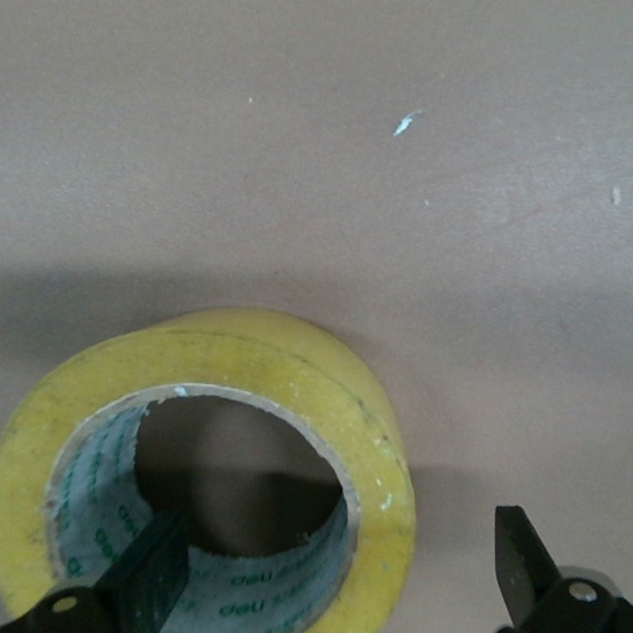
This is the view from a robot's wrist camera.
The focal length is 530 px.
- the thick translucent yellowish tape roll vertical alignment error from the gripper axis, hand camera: Up 16 mm.
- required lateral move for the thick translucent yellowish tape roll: Left.
